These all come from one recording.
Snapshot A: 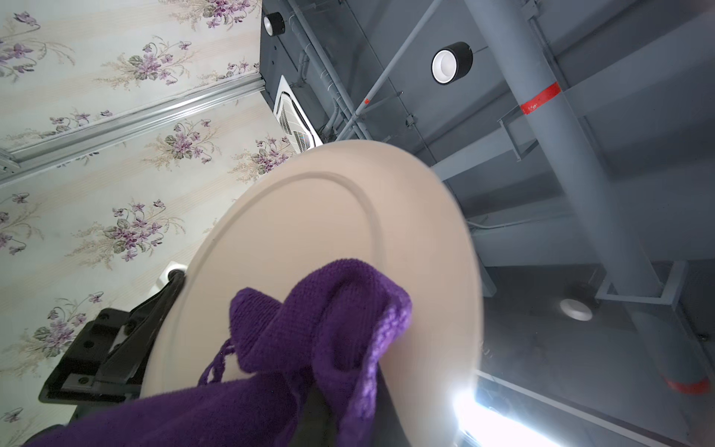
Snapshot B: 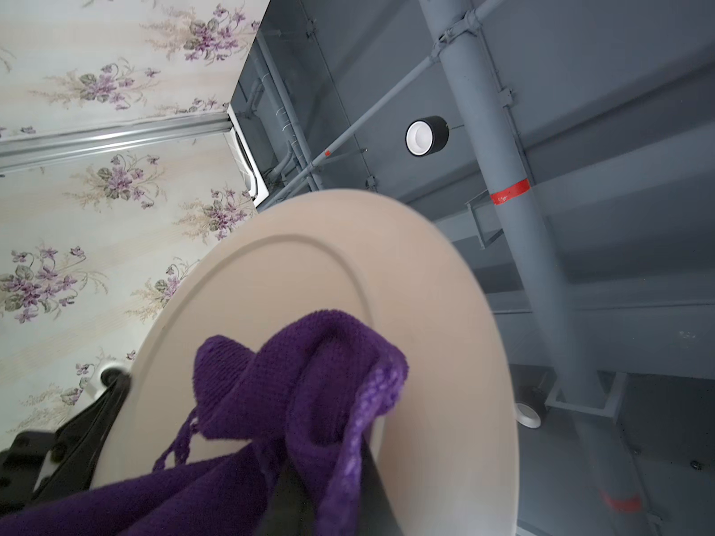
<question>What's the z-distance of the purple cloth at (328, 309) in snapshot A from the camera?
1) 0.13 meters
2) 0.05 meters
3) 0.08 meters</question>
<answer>3</answer>
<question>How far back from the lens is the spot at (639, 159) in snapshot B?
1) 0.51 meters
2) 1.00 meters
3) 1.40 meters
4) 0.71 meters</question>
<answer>3</answer>
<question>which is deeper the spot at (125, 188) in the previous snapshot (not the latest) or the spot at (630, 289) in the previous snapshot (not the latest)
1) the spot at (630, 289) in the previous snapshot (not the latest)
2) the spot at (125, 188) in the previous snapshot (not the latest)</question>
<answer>1</answer>
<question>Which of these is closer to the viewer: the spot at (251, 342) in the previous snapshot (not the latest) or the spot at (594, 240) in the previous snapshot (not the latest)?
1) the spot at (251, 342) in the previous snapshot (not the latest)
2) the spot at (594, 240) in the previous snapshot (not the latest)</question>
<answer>1</answer>
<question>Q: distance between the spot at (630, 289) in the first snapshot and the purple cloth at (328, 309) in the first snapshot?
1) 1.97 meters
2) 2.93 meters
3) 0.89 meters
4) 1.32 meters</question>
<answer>1</answer>
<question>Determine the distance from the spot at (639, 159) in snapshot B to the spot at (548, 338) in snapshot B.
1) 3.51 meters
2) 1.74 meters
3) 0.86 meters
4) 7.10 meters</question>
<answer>3</answer>
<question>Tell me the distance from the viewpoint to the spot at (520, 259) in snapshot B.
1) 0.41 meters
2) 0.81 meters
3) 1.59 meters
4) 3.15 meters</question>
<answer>3</answer>
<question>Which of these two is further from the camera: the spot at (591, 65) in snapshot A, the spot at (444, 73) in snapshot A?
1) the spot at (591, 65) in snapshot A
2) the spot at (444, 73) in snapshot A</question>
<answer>1</answer>
